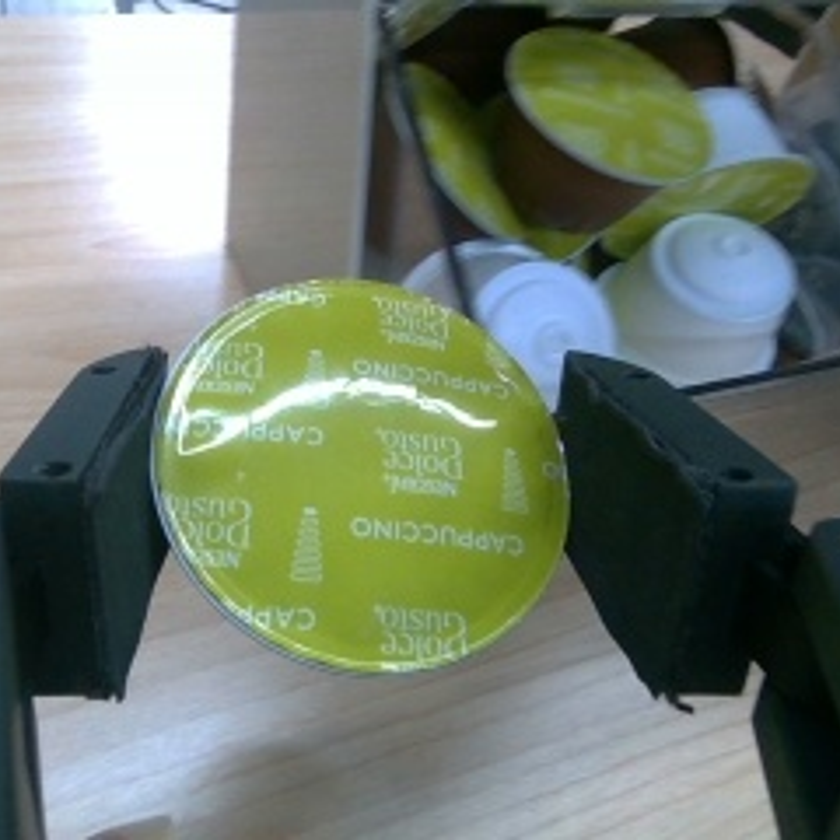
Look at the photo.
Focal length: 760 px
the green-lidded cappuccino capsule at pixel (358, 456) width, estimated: 4.9cm
